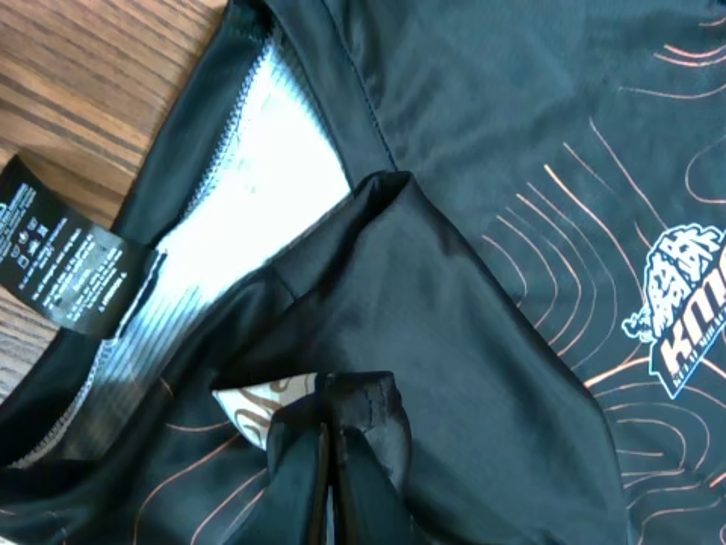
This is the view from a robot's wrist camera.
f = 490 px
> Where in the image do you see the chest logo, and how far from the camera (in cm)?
<696, 303>, 22.1 cm
